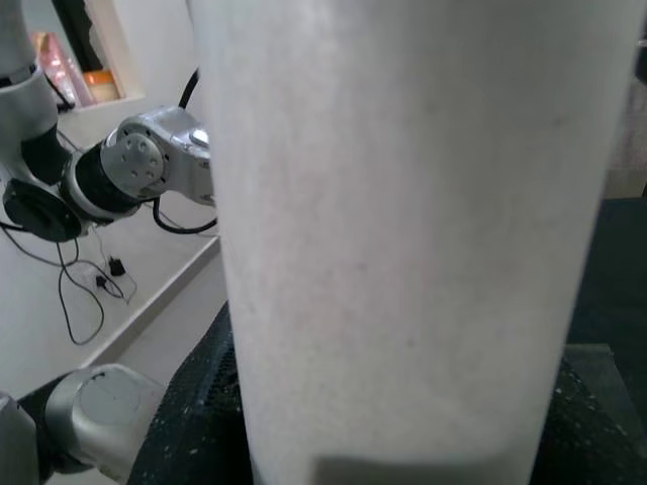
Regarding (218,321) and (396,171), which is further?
(218,321)

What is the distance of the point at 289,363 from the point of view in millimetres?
55

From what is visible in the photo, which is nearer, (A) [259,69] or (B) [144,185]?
(A) [259,69]

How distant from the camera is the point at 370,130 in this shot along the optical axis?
43 millimetres

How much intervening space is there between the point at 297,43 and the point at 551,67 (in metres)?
0.03

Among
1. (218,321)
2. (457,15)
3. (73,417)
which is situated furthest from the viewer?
(73,417)

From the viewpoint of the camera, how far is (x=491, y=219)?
0.150 feet

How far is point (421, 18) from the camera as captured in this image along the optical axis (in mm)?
39

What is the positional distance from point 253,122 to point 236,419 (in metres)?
0.04

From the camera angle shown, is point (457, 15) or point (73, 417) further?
point (73, 417)

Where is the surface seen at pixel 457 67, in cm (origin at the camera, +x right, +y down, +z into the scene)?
(1.3, -1.7, 4.1)

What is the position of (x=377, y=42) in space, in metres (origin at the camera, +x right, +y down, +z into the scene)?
(0.005, -0.019, 0.040)

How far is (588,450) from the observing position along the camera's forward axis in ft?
0.20

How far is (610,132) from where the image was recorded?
0.05 metres

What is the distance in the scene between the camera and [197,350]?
73 millimetres

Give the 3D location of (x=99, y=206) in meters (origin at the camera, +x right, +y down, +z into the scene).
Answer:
(-0.189, -0.027, 0.341)

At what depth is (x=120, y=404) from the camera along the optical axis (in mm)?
338

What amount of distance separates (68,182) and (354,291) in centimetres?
36.2

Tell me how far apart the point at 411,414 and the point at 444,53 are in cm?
4.5

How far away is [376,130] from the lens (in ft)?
0.14

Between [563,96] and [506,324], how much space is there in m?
0.03

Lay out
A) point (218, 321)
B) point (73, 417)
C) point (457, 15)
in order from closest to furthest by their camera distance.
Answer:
point (457, 15) → point (218, 321) → point (73, 417)
